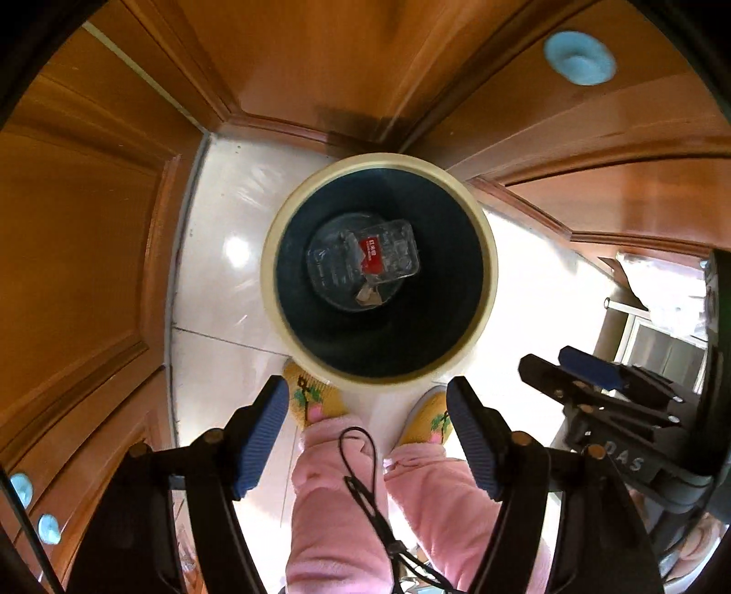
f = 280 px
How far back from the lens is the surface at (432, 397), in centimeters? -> 57 centimeters or so.
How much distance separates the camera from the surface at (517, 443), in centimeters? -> Close to 7 centimeters.
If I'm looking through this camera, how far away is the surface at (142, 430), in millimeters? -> The camera is 322 millimeters from the surface at (142, 430).
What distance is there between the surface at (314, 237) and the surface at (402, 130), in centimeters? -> They're about 23 centimeters apart.
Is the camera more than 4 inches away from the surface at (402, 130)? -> Yes.
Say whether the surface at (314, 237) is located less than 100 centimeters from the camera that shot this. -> Yes.
